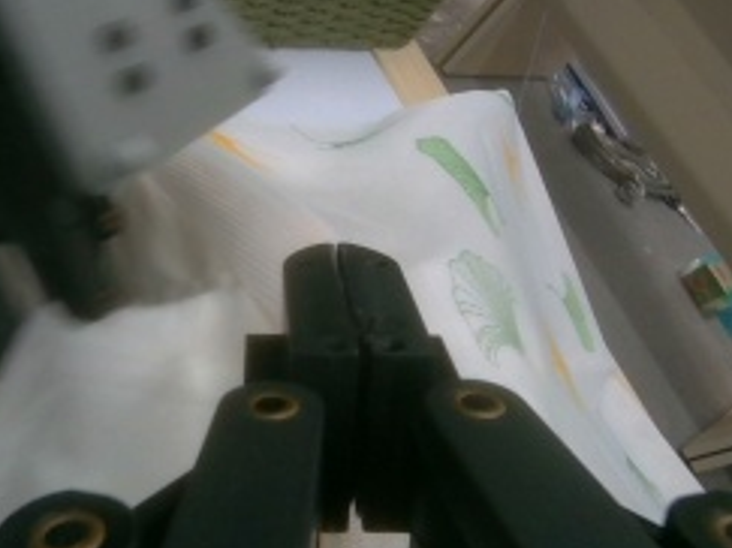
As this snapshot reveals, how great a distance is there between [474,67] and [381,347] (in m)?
1.988

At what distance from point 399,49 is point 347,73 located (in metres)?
0.074

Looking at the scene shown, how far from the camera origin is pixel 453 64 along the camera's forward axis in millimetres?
1897

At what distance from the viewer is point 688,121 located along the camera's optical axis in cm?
151.1

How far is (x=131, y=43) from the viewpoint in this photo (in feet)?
0.361

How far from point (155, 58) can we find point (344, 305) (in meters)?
0.060

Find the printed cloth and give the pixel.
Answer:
[477, 221]

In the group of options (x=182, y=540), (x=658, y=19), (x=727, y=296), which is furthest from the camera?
(x=727, y=296)

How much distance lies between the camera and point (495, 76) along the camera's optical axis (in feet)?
6.707

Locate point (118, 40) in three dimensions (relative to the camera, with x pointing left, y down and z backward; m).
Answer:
(0.043, -0.041, -0.107)

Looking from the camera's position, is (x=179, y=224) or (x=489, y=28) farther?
(x=489, y=28)

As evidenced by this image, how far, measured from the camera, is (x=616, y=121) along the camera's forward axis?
2.177 meters

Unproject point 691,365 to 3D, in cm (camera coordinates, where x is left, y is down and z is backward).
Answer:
(-89.0, 25.2, -196.6)

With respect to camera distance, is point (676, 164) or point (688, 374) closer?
point (676, 164)

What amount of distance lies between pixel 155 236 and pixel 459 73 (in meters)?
1.876

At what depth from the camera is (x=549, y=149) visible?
2125 mm

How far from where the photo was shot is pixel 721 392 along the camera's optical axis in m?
1.986

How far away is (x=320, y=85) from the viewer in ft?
1.448
